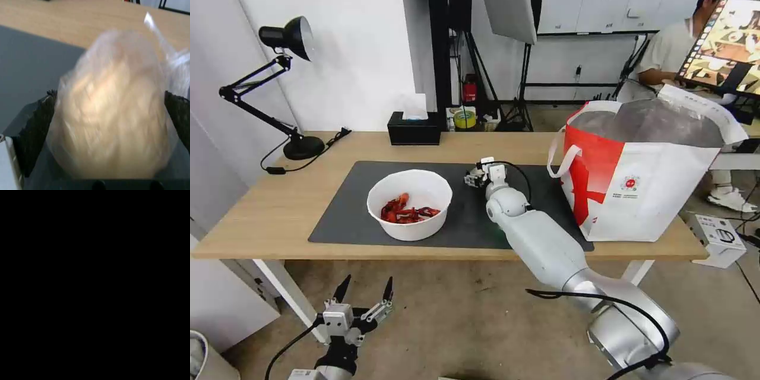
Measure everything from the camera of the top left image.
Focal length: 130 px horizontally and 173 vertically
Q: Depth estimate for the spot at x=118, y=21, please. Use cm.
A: Around 26.2 cm.
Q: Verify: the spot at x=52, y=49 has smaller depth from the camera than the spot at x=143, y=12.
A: Yes.
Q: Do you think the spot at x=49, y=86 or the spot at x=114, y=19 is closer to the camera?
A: The spot at x=49, y=86.
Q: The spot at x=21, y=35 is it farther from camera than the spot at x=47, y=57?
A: Yes.
